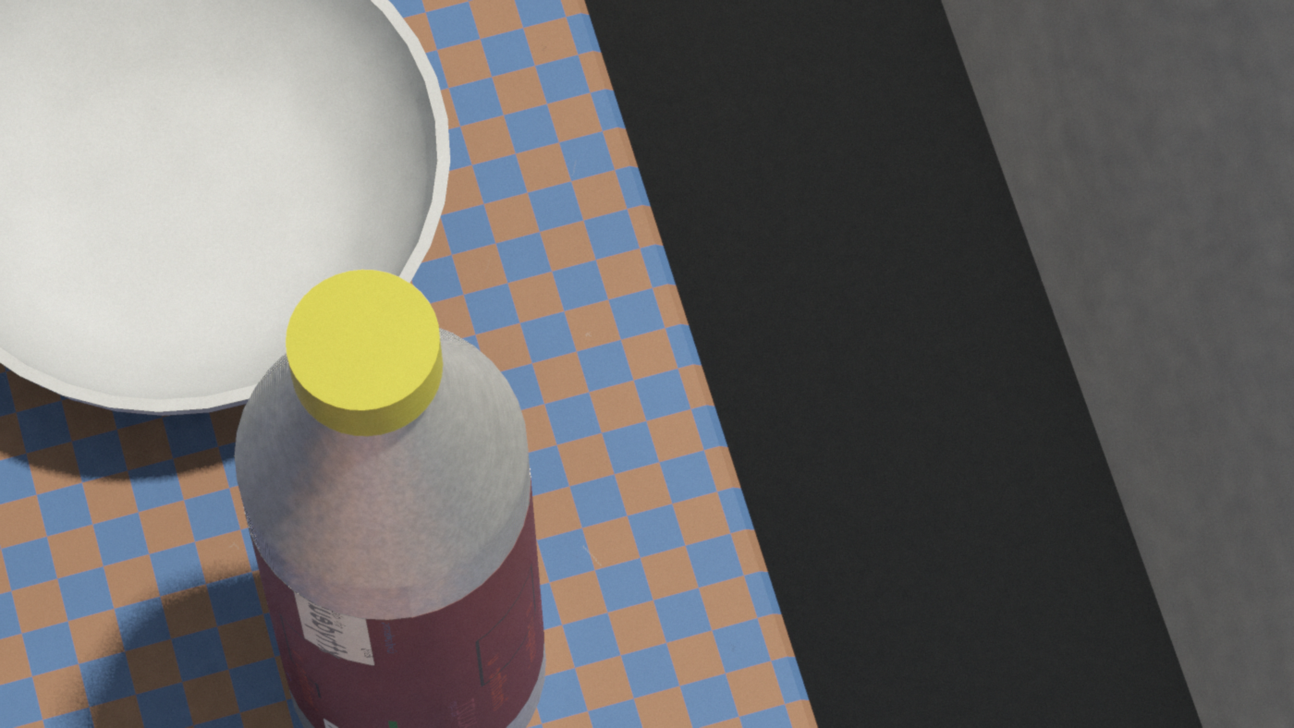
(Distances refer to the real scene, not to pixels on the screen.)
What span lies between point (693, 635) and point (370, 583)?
15.0 centimetres

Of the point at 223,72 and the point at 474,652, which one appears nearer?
the point at 474,652

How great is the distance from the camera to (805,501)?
1.667 m

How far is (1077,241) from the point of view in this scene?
5.318 ft

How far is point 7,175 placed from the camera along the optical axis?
1040mm

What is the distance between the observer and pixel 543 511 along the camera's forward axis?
1.016m

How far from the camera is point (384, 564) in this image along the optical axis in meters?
0.866

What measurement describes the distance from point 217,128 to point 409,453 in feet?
0.740

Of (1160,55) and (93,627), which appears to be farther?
(1160,55)

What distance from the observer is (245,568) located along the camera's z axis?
101.0cm

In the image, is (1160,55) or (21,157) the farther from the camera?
(1160,55)

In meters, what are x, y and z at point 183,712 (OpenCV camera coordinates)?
(-0.108, 0.081, 0.996)

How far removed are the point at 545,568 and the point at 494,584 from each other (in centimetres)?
11.3

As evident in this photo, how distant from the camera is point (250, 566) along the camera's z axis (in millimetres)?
1011

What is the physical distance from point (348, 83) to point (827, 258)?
0.681 metres

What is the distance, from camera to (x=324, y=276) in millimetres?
1035

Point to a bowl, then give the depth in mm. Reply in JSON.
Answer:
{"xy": [201, 185], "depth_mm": 1047}

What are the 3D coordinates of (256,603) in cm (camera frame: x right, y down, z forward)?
(-9.2, 5.6, 100.7)
